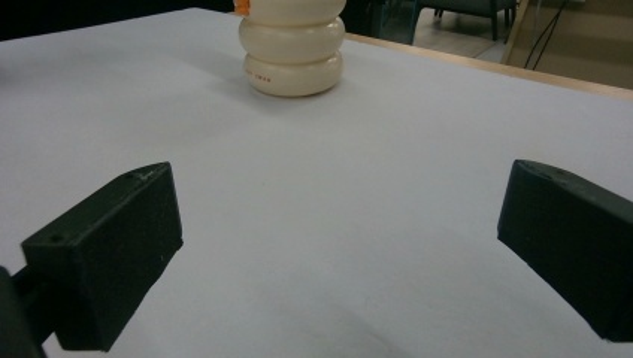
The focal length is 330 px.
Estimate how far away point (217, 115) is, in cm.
29.0
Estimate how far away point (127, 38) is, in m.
0.49
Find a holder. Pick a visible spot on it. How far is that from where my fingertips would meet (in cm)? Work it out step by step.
Where the fingertips would meet: pixel (341, 197), depth ~ 11.2 cm
Holder: pixel (293, 48), depth ~ 28.5 cm
Forward = object depth - fingertip depth = 28.5 - 11.2 = 17.3 cm
Right of the fingertips ~ -2.9 cm
Down from the fingertips ~ -12.1 cm
Total distance = sqrt(forward**2 + right**2 + down**2) = sqrt(17.3**2 + (-2.9)**2 + (-12.1)**2) = 21.3 cm
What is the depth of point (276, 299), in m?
0.15
